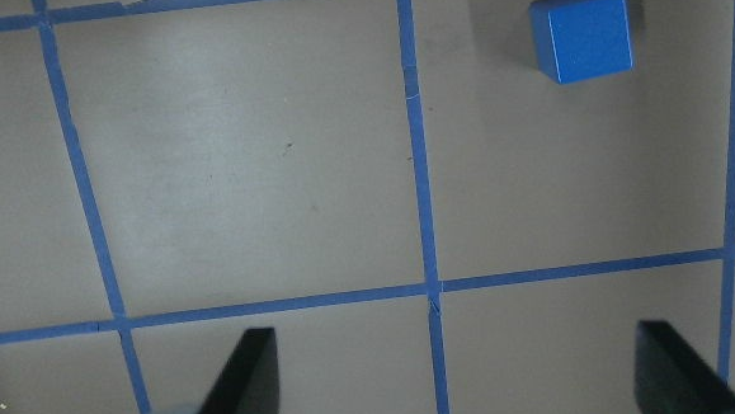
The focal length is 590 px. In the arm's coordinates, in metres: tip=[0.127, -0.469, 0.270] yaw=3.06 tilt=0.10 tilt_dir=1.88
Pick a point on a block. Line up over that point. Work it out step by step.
Block: at (582, 41)
Spot straight below the gripper: (411, 128)
Error right in the picture ≈ 0.105 m
Error up in the picture ≈ 0.064 m
Picture right, in the arm's axes = (cos(yaw), sin(yaw)) = (cos(3.06), sin(3.06)) = (-0.997, 0.082)
Picture up, in the arm's axes = (-sin(yaw), cos(yaw)) = (-0.082, -0.997)
Move = error right × picture right + error up × picture up = 0.105 × (-0.997, 0.082) + 0.064 × (-0.082, -0.997) = (-0.110, -0.055) m
Goal = tip + move = (0.127, -0.469) + (-0.110, -0.055) = (0.017, -0.524) m
Distance to move = √((-0.110)² + (-0.055)²) = 0.123 m
Lined up already (within 0.02 m)? 0.123 ≥ 0.02, so no
